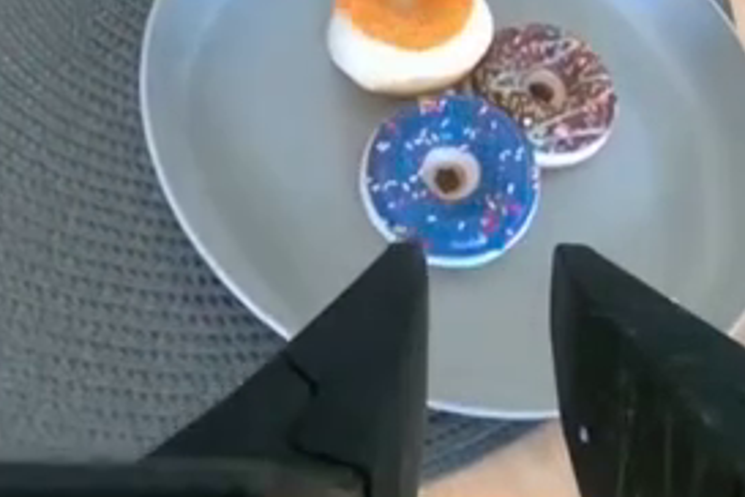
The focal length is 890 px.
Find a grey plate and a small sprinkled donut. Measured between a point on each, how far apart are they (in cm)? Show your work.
Grey plate: pixel (260, 118), depth ≈ 26.0 cm
Small sprinkled donut: pixel (446, 170), depth ≈ 24.0 cm
Gap across the image ≈ 5.5 cm
Depth gap = 26.0 - 24.0 = 2.0 cm
Total distance = √(gap across the image² + depth gap²) = √(5.5² + 2.0²) = 5.9 cm
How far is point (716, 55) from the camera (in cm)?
29.1
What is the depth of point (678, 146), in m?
0.282
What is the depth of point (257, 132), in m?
0.257
